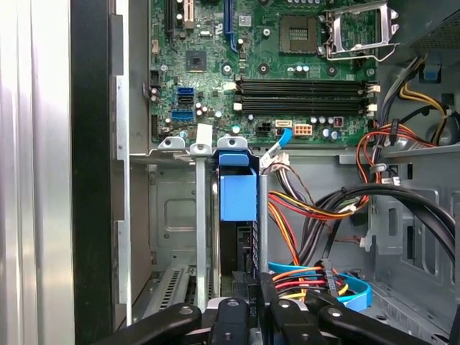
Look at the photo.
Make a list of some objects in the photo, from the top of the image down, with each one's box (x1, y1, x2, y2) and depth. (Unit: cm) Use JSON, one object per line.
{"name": "green computer motherboard", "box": [150, 0, 378, 145], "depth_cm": 31.2}
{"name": "metal cpu socket bracket", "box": [323, 0, 399, 62], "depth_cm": 30.9}
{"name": "black memory slot", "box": [165, 0, 175, 37], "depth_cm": 30.1}
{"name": "red and yellow wire", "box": [356, 124, 436, 183], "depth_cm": 28.0}
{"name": "blue plastic cable holder", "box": [220, 168, 257, 221], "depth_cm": 16.7}
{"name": "black cable bundle", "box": [299, 183, 455, 266], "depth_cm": 21.7}
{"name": "red and yellow wire", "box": [268, 201, 300, 265], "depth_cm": 27.1}

